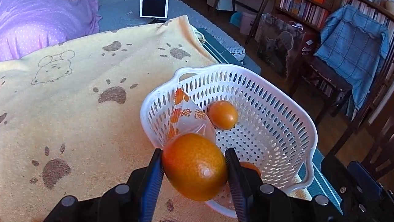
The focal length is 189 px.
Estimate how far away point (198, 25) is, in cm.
145.7
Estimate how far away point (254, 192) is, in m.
0.076
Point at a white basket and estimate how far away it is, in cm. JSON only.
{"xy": [282, 99], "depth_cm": 22.2}
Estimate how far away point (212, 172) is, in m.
0.097
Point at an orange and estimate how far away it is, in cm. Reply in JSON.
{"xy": [195, 167], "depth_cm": 9.6}
